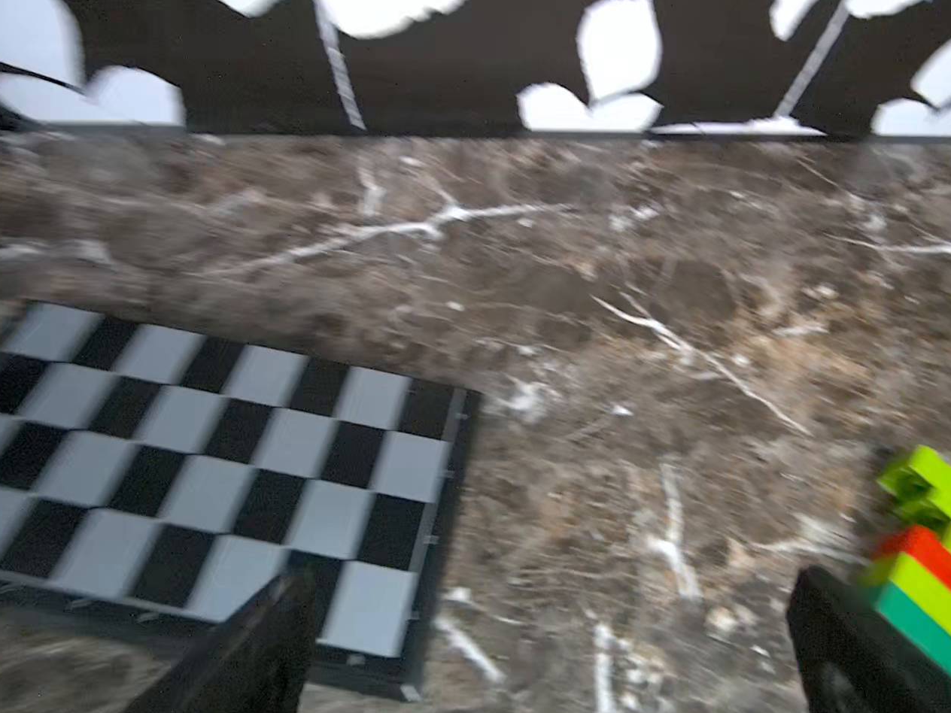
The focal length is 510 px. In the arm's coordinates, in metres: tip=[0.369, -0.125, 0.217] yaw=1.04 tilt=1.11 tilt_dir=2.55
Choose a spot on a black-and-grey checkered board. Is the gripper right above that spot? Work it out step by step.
Black-and-grey checkered board: pixel (142, 462)
Going straight down, the gripper lands at: (499, 662)
Gap right in the picture ≈ -0.188 m
Gap up in the picture ≈ 0.077 m
Picture right, in the arm's axes = (cos(yaw), sin(yaw)) = (cos(1.04), sin(1.04)) = (0.506, 0.862)
Picture up, in the arm's axes = (-sin(yaw), cos(yaw)) = (-0.862, 0.506)
Move = gap right * picture right + gap up * picture up = -0.188 * (0.506, 0.862) + 0.077 * (-0.862, 0.506) = (-0.162, -0.123) m
Target = tip + move = (0.369, -0.125) + (-0.162, -0.123) = (0.207, -0.248) m
Distance to move = sqrt((-0.162)^2 + (-0.123)^2) = 0.203 m
Lined up (within 0.02 m)? 0.203 >= 0.02, so no
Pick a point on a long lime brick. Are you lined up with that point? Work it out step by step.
Long lime brick: pixel (909, 613)
Going straight down, the gripper lands at: (499, 662)
Gap right in the picture ≈ 0.213 m
Gap up in the picture ≈ 0.018 m
Picture right, in the arm's axes = (cos(yaw), sin(yaw)) = (cos(1.04), sin(1.04)) = (0.506, 0.862)
Picture up, in the arm's axes = (-sin(yaw), cos(yaw)) = (-0.862, 0.506)
Move = gap right * picture right + gap up * picture up = 0.213 * (0.506, 0.862) + 0.018 * (-0.862, 0.506) = (0.092, 0.193) m
Target = tip + move = (0.369, -0.125) + (0.092, 0.193) = (0.461, 0.068) m
Distance to move = sqrt(0.092^2 + 0.193^2) = 0.214 m
Lined up (within 0.02 m)? 0.214 >= 0.02, so no
